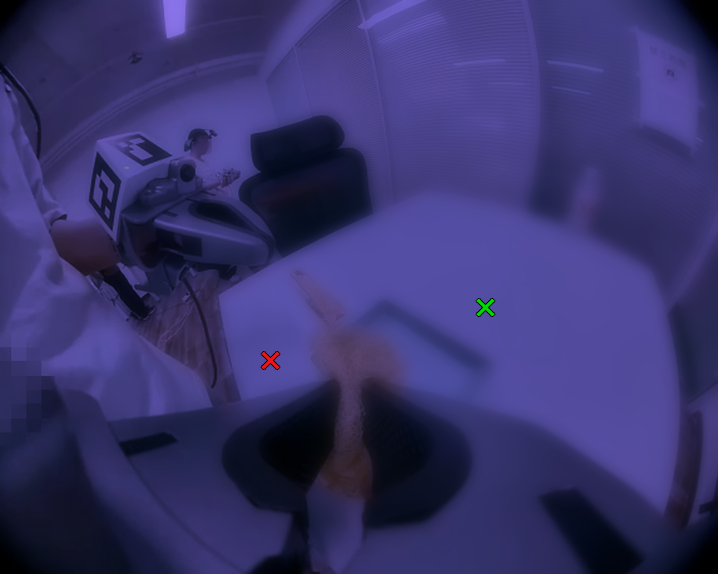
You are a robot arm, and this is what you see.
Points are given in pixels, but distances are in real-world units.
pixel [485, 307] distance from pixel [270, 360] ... 370mm
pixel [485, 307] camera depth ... 284mm
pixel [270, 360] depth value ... 285mm
